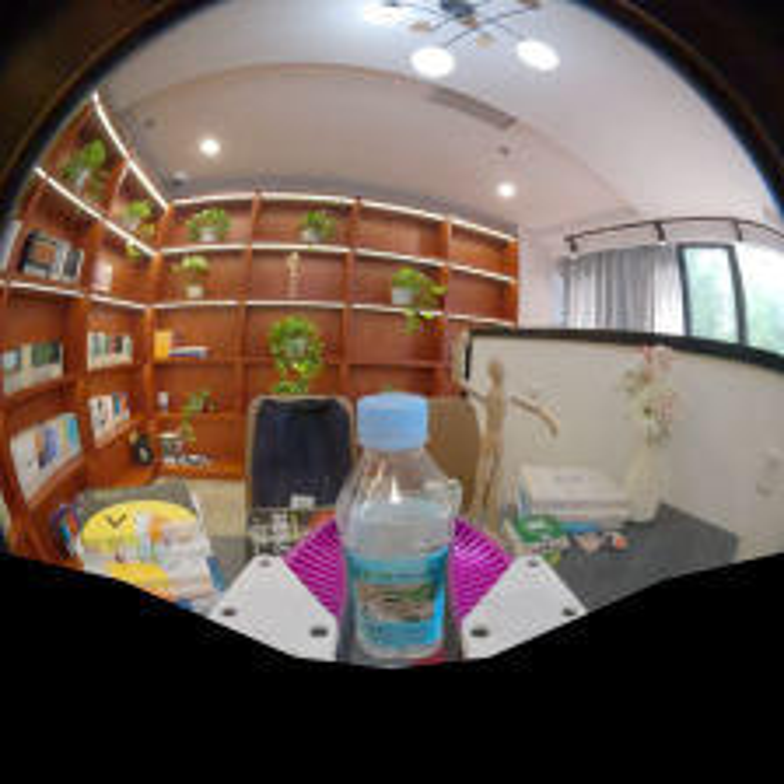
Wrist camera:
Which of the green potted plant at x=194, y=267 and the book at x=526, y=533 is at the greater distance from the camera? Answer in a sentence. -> The green potted plant is farther.
